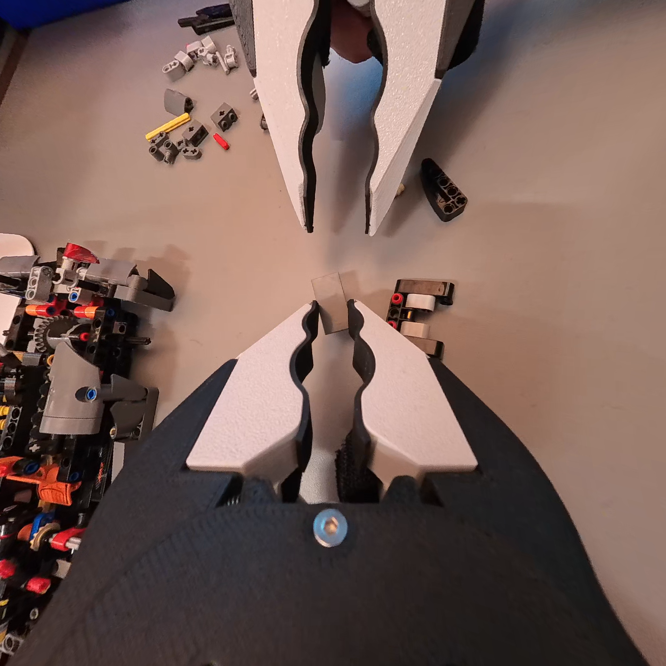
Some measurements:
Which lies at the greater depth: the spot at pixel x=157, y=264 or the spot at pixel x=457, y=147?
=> Looks like the spot at pixel x=157, y=264.
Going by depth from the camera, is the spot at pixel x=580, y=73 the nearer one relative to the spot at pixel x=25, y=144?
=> yep
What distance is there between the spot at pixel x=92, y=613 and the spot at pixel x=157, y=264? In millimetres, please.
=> It comes to 209 mm.
